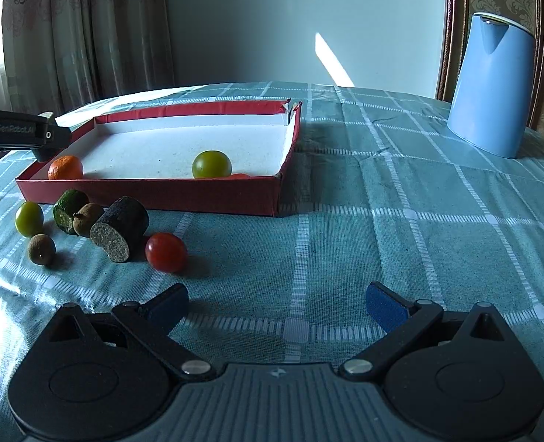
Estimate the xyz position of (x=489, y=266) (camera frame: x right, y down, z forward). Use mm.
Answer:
(162, 34, 157)

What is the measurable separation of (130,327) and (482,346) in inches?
3.97

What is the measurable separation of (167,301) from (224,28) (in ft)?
4.11

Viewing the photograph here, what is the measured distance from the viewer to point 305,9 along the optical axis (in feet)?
2.73

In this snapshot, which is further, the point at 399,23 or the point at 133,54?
the point at 133,54

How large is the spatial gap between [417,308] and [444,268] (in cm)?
10.0

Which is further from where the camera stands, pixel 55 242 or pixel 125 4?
pixel 125 4

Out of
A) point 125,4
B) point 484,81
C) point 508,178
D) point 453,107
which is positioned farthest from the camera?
point 125,4

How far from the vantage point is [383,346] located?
6.3 cm

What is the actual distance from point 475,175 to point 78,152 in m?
0.53

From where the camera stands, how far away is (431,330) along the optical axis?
72mm

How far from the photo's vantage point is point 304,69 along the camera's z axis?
99.5 cm

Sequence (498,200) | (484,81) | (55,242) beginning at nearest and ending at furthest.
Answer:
(55,242) < (498,200) < (484,81)

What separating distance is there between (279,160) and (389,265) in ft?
0.52

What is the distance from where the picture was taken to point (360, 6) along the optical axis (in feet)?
2.45

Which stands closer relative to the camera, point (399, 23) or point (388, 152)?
point (388, 152)

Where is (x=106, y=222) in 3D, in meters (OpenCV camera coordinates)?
(-0.109, 0.001, 0.159)

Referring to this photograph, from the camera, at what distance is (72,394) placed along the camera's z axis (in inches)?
1.50

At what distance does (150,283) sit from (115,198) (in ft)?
0.31

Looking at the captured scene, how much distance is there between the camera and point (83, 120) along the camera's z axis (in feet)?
1.59

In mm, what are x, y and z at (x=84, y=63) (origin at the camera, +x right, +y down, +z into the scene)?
(-698, -580, 719)

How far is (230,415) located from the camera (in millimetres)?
42

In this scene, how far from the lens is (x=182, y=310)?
0.13 meters
